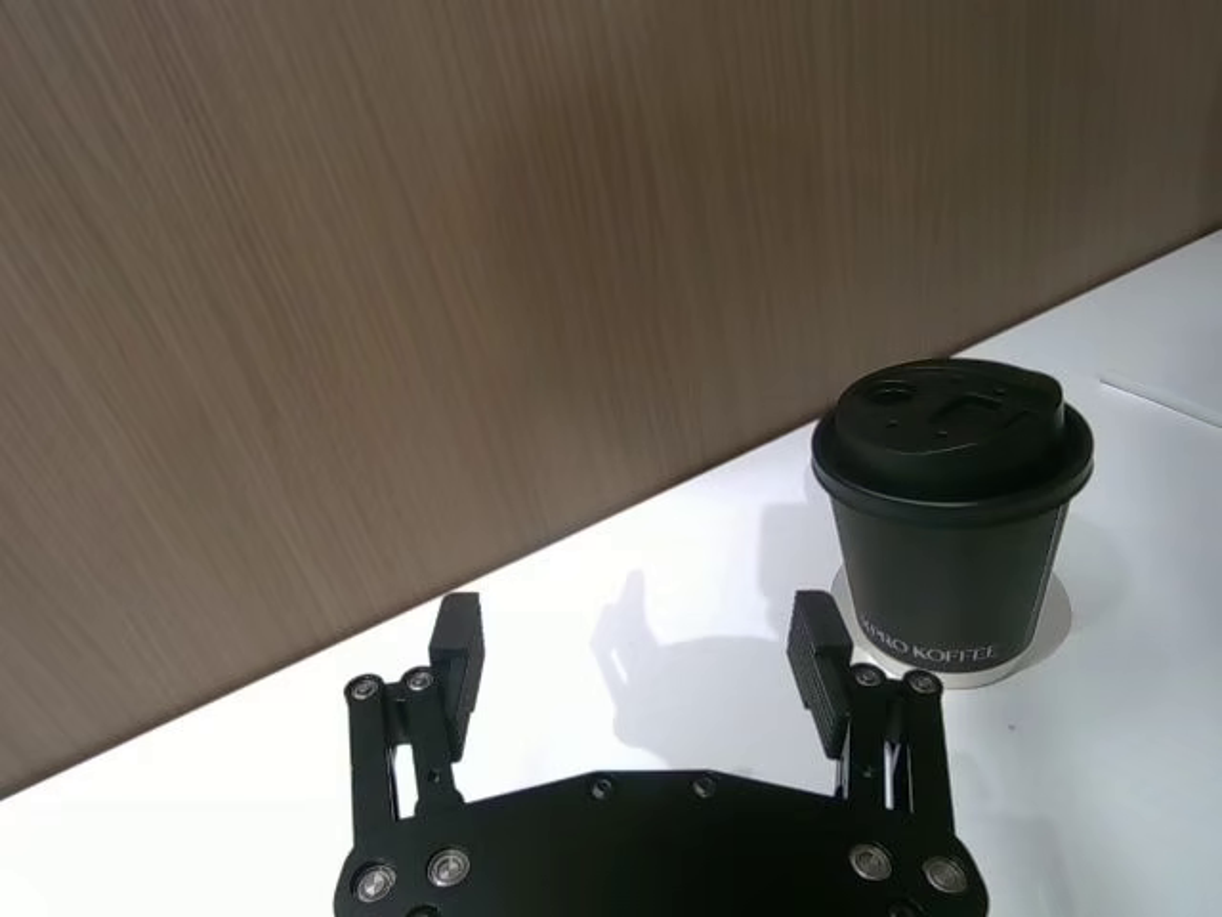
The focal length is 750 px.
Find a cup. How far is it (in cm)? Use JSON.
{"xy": [949, 516], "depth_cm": 22.4}
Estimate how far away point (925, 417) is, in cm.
23.6
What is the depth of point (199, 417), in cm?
31.6
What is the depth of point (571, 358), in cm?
38.6
